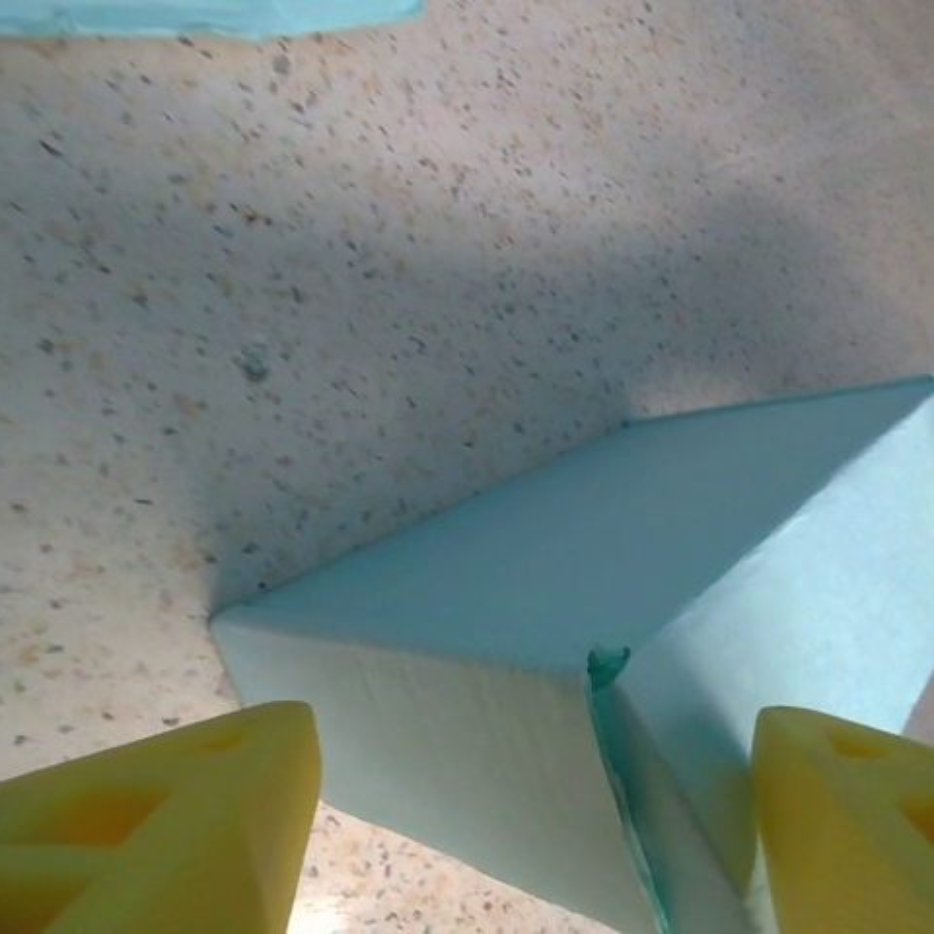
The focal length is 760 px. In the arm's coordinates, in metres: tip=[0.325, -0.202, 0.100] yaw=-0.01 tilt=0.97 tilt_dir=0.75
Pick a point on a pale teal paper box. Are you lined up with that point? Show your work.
Pale teal paper box: pixel (536, 672)
Going straight down, the gripper lands at: (531, 744)
Gap right in the picture ≈ -0.002 m
Gap up in the picture ≈ 0.009 m
Picture right, in the arm's axes = (cos(yaw), sin(yaw)) = (cos(-0.01), sin(-0.01)) = (1.000, -0.010)
Picture up, in the arm's axes = (-sin(yaw), cos(yaw)) = (0.010, 1.000)
Move = gap right · picture right + gap up · picture up = -0.002 · (1.000, -0.010) + 0.009 · (0.010, 1.000) = (-0.002, 0.009) m
Goal = tip + move = (0.325, -0.202) + (-0.002, 0.009) = (0.323, -0.193) m
Length of the move = √((-0.002)² + 0.009²) = 0.009 m
Lined up (within 0.02 m)? 0.009 < 0.02, so yes
